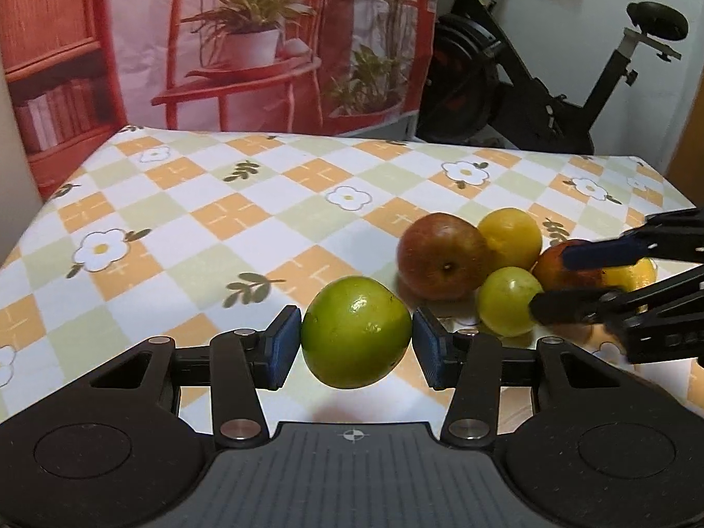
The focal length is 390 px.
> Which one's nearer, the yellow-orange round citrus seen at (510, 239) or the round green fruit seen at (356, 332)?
The round green fruit is nearer.
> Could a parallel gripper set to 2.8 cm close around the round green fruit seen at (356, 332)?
no
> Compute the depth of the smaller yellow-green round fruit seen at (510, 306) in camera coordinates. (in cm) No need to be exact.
23 cm, roughly.
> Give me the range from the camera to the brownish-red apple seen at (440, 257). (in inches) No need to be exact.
I'd say 10 in.
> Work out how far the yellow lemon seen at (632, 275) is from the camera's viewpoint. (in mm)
That's 242 mm.
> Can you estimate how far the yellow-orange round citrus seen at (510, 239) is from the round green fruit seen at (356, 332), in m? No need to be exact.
Close to 0.18 m.
